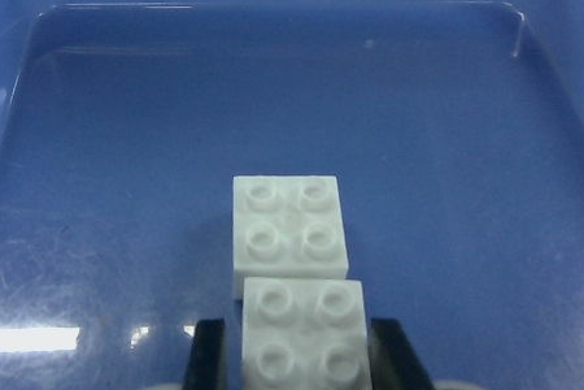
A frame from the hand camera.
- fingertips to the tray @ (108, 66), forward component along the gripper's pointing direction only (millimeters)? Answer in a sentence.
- Along the gripper's pointing direction, the tray @ (108, 66) lies ahead of the fingertips by 92 millimeters.
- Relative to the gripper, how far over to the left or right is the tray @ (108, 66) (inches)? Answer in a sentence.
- The lateral move that lines the hand up with the tray @ (108, 66) is 2.8 inches to the left.
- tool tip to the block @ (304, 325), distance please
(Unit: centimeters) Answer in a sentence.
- Measured from the fingertips, the block @ (304, 325) is 1.3 centimeters away.
